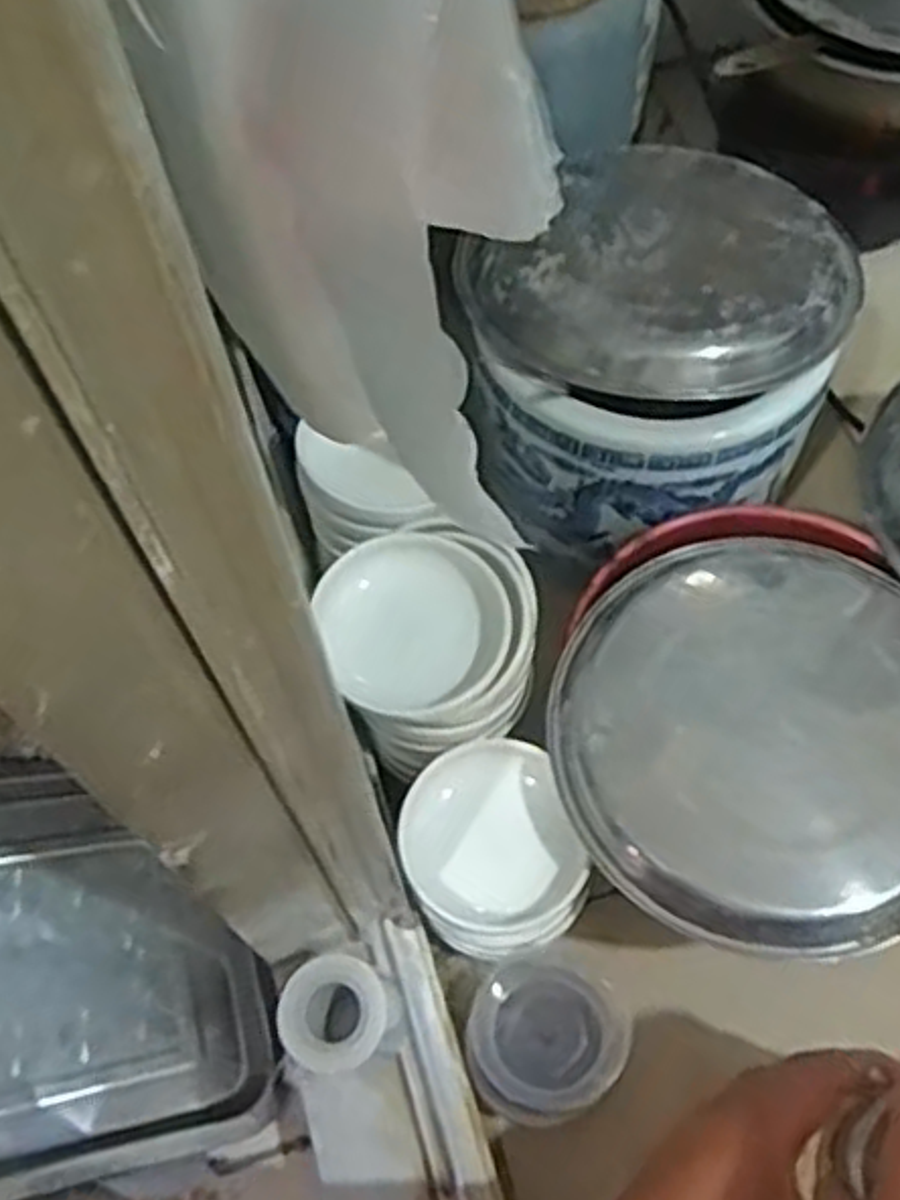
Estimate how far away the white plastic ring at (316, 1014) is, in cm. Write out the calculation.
Endpoints: (331, 952), (331, 1076)
True size ≈ 5.6 cm
Size in the image = 1076 − 952 = 124 px
Focal length ≈ 1150 px
Distance = focal length × true size ÷ size in the image = 1150 × 5.6 ÷ 124 = 51.9 cm
